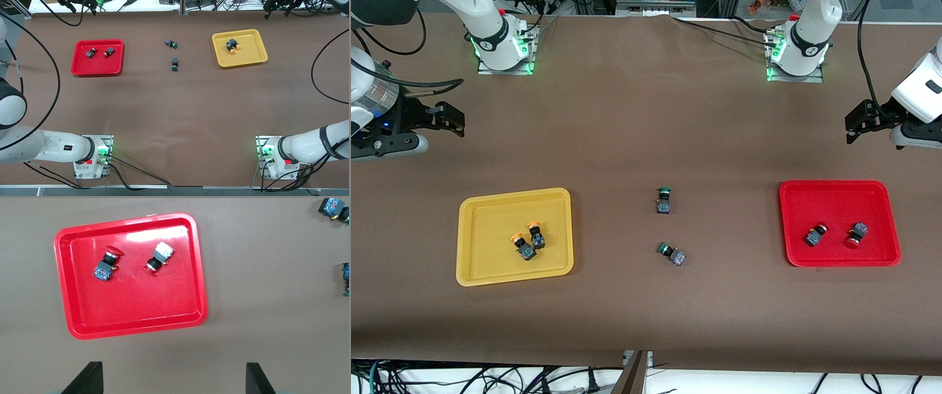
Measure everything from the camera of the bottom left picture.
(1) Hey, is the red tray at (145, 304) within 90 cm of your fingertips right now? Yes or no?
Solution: Yes.
